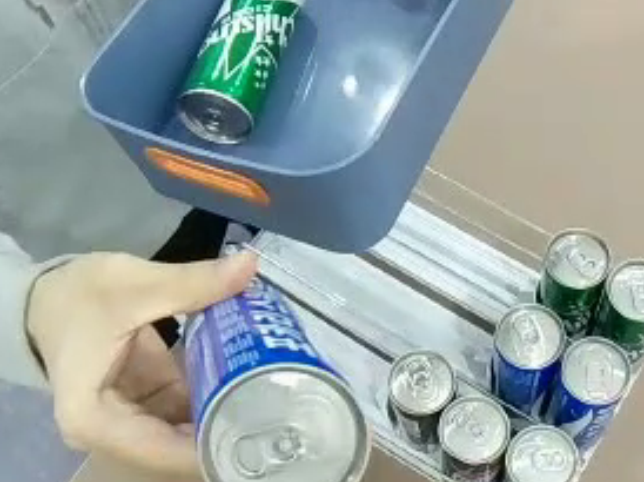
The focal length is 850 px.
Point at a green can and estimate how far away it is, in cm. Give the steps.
Position in the image: (245, 50)
Edges: (208, 32), (279, 65)
Span in pixels = sqrt((279 - 208)^2 + (65 - 32)^2) = 78 px
Actual span: about 5.5 cm
Depth = focal length * actual span / span in pixels = 850 * 5.5 / 78 = 59.9 cm
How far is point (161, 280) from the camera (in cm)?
38.7
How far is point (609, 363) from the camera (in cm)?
59.9
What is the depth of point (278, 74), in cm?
59.2
